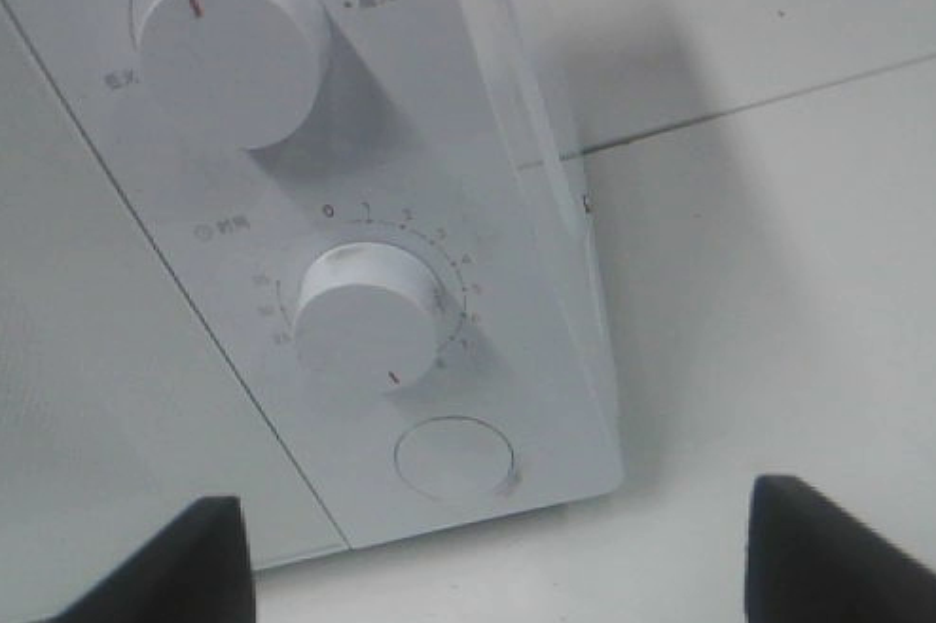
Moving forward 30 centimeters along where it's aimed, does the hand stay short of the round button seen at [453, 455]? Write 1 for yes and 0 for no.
0
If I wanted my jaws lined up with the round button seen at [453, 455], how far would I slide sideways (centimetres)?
left by 0.4 centimeters
